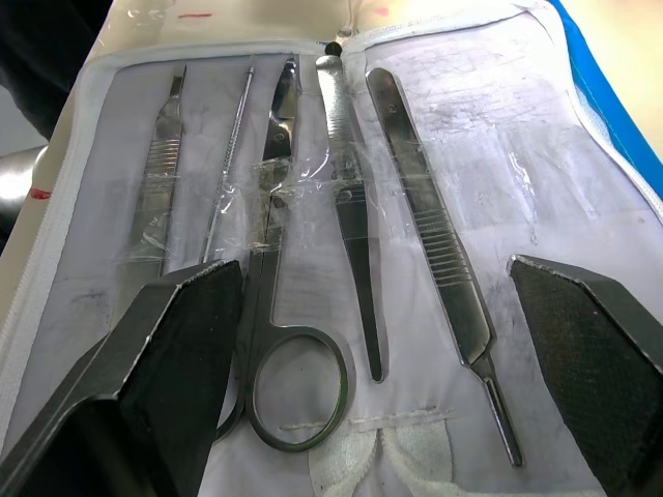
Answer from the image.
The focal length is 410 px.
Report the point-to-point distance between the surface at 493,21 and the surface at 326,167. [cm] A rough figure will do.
9cm

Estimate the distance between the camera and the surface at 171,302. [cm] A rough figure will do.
7cm

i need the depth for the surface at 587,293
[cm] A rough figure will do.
7cm

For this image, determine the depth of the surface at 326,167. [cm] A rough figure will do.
12cm

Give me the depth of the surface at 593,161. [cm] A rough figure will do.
11cm

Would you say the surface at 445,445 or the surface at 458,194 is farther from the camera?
The surface at 458,194

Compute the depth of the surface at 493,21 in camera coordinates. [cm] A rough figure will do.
15cm

